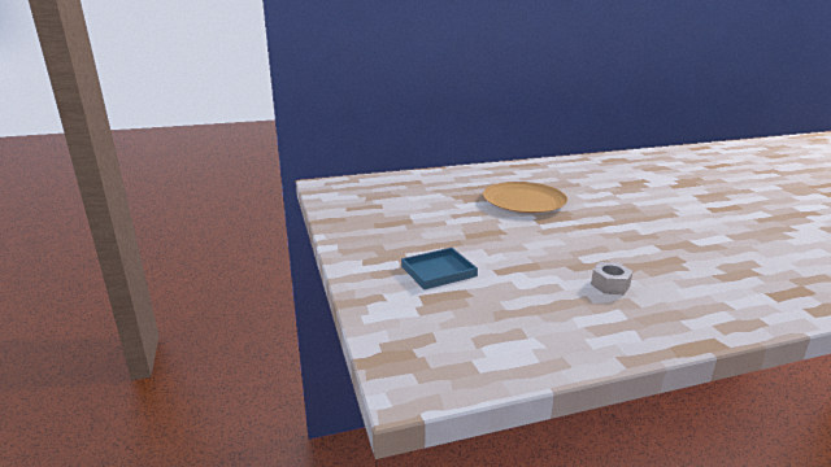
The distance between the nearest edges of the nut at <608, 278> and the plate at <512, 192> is 18 centimeters.
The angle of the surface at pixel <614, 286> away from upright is 1 deg.
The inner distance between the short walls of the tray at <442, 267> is 7 centimeters.
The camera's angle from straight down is 65 deg.
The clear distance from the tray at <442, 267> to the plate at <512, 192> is 16 centimeters.
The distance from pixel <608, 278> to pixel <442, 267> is 19 centimeters.
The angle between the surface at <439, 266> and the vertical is 90 deg.
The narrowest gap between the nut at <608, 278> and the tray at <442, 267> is 13 centimeters.
